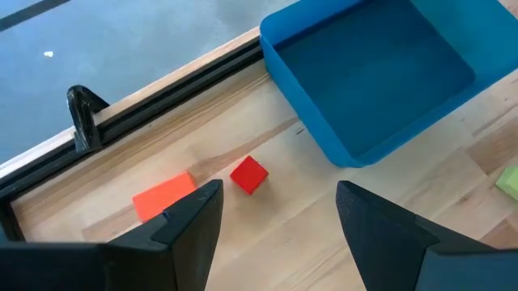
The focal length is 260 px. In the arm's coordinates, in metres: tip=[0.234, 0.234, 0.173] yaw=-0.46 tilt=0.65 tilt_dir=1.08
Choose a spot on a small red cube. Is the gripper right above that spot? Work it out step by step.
Small red cube: pixel (248, 175)
Going straight down, the gripper lands at: (267, 215)
Error right in the picture ≈ -0.020 m
Error up in the picture ≈ 0.039 m
Picture right, in the arm's axes = (cos(yaw), sin(yaw)) = (cos(-0.46), sin(-0.46)) = (0.896, -0.444)
Picture up, in the arm's axes = (-sin(yaw), cos(yaw)) = (0.444, 0.896)
Move = error right × picture right + error up × picture up = -0.020 × (0.896, -0.444) + 0.039 × (0.444, 0.896) = (-0.001, 0.044) m
Target = tip + move = (0.234, 0.234) + (-0.001, 0.044) = (0.233, 0.278) m
Distance to move = √((-0.001)² + 0.044²) = 0.044 m
Lined up (within 0.02 m)? 0.044 ≥ 0.02, so no
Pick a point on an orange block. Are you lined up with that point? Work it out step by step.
Orange block: pixel (163, 195)
Going straight down, the gripper lands at: (267, 215)
Error right in the picture ≈ -0.105 m
Error up in the picture ≈ 0.017 m
Picture right, in the arm's axes = (cos(yaw), sin(yaw)) = (cos(-0.46), sin(-0.46)) = (0.896, -0.444)
Picture up, in the arm's axes = (-sin(yaw), cos(yaw)) = (0.444, 0.896)
Move = error right × picture right + error up × picture up = -0.105 × (0.896, -0.444) + 0.017 × (0.444, 0.896) = (-0.087, 0.062) m
Target = tip + move = (0.234, 0.234) + (-0.087, 0.062) = (0.147, 0.296) m
Distance to move = √((-0.087)² + 0.062²) = 0.107 m
Lined up (within 0.02 m)? 0.107 ≥ 0.02, so no
